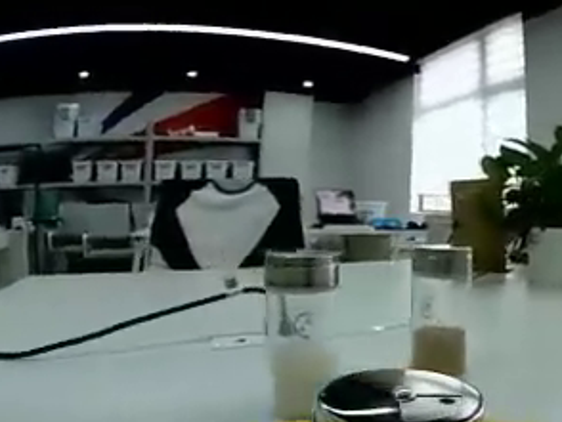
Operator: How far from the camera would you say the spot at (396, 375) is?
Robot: 0.10 metres
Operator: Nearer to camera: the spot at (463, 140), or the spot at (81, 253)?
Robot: the spot at (463, 140)
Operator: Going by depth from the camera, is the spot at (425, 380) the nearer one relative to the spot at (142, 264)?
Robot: yes
